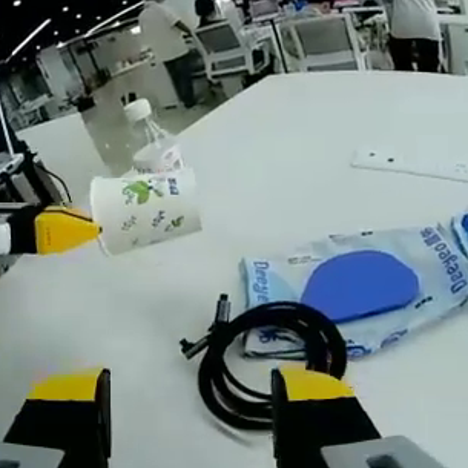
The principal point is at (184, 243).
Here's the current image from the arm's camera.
Write the position of the blue-printed package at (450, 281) relative to the camera as x, y, z, in mm, using the axes x right, y down, z forward.
Answer: (224, 41, 209)
With the camera at the origin and axes x right, y down, z forward, what are the coordinates of the paper cup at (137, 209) in mm?
Answer: (-37, -18, 235)
